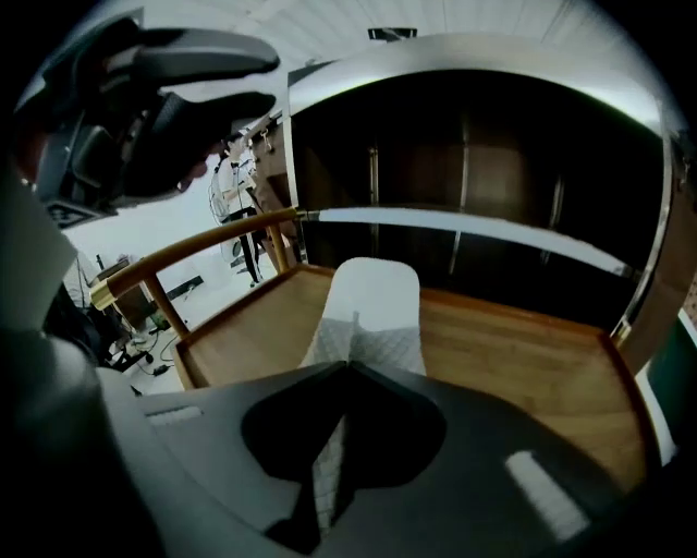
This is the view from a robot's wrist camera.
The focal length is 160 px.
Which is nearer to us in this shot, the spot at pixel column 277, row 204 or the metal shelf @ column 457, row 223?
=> Looks like the metal shelf @ column 457, row 223.
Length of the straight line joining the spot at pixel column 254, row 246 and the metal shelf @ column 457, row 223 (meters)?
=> About 1.450m, straight-line.
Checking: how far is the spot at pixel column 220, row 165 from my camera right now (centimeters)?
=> Looks like 97.0cm.
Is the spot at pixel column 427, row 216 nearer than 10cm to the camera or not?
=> no
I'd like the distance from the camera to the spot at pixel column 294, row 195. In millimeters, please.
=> Its depth is about 355mm.
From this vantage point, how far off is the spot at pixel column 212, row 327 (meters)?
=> 0.213m or so.
